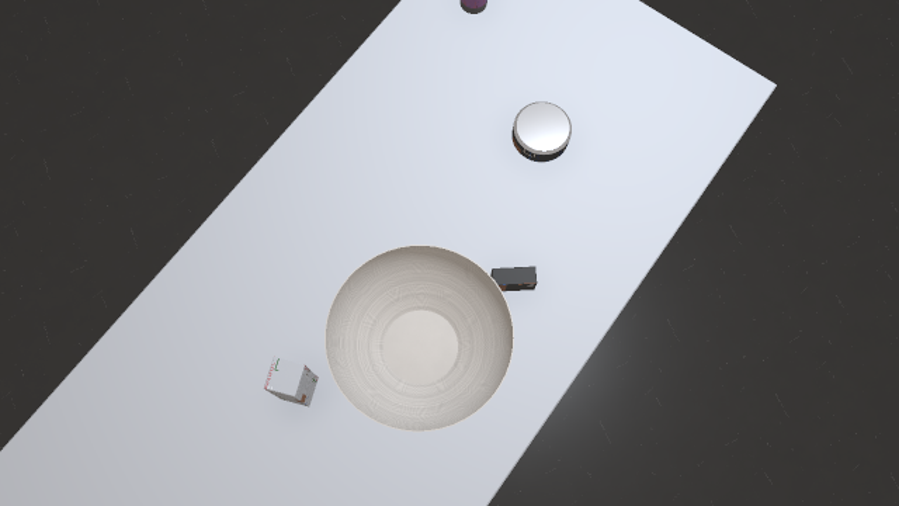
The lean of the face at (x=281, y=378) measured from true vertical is 90 deg.
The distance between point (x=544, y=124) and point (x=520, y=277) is 23cm.
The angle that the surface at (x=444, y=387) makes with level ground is 35 deg.
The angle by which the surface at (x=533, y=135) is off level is 0 deg.
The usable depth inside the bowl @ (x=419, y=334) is 8cm.
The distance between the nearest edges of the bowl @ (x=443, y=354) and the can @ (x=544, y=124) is 21cm.
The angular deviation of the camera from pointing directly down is 17 deg.
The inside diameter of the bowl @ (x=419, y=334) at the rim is 24cm.
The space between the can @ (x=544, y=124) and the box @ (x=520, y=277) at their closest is 17cm.
